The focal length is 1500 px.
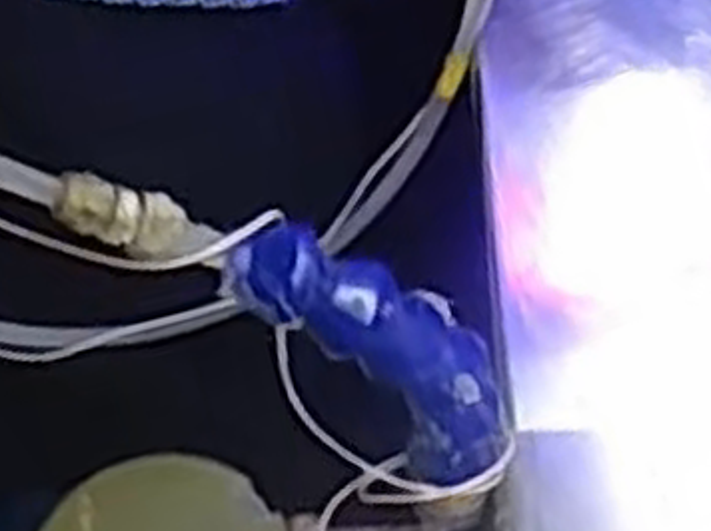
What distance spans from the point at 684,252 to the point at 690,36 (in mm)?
101

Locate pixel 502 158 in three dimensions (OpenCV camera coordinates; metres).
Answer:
(0.049, -0.036, 0.500)

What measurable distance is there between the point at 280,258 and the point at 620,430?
0.144m

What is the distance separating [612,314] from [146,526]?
15.5 centimetres

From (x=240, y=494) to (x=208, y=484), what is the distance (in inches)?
0.40

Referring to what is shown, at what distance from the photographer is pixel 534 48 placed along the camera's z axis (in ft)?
1.757

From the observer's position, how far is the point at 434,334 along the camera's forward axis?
383 millimetres

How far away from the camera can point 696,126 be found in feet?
1.686

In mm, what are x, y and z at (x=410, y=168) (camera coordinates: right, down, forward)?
(20, -36, 558)

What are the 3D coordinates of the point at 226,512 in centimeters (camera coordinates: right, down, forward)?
(-3.8, 7.3, 45.2)

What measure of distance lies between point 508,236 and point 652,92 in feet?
0.280

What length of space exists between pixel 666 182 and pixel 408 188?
0.324 ft

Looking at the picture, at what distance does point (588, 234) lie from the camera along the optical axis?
0.483 m

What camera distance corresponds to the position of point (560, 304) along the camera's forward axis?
0.468 metres

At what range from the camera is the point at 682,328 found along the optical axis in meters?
0.468

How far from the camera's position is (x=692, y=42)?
0.541 metres

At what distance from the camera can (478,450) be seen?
1.350ft

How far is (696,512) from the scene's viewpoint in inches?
16.98
